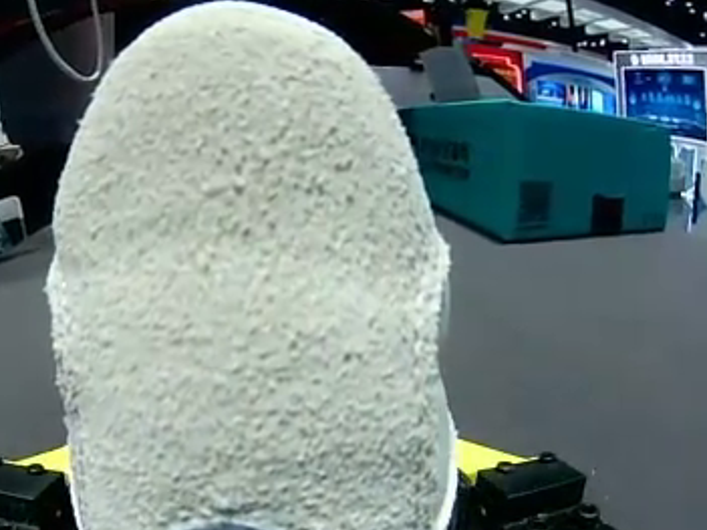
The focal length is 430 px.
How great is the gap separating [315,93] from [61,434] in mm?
176

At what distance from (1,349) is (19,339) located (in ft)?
0.054

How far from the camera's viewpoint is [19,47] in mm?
1925

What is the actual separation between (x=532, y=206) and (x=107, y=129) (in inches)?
16.43

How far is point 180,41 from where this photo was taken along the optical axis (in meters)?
0.058

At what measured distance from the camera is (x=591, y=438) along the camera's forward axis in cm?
14.9

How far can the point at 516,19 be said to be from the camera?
5002 millimetres

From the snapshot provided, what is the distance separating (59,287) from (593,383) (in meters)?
0.219

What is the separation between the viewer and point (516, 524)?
0.064m

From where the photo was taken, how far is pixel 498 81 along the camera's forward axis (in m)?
2.708

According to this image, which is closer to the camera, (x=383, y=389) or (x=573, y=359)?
(x=383, y=389)

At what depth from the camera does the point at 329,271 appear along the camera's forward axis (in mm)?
59

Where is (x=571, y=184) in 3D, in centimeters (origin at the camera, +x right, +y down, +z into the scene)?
(23.6, -8.6, 41.2)

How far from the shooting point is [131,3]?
80.20 inches

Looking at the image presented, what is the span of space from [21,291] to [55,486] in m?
0.357

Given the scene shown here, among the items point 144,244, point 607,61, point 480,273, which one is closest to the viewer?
point 144,244

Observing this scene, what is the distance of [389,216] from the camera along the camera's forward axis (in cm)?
6.4

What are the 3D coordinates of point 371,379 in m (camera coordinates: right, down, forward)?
(0.003, 0.016, 0.059)

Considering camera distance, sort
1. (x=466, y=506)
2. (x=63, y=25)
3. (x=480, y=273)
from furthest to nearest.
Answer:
(x=63, y=25) > (x=480, y=273) > (x=466, y=506)

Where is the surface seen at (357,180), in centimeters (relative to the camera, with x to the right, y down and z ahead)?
(0.1, -1.2, 6.2)

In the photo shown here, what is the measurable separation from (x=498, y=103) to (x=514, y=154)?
0.169 ft

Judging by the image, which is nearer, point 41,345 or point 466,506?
point 466,506
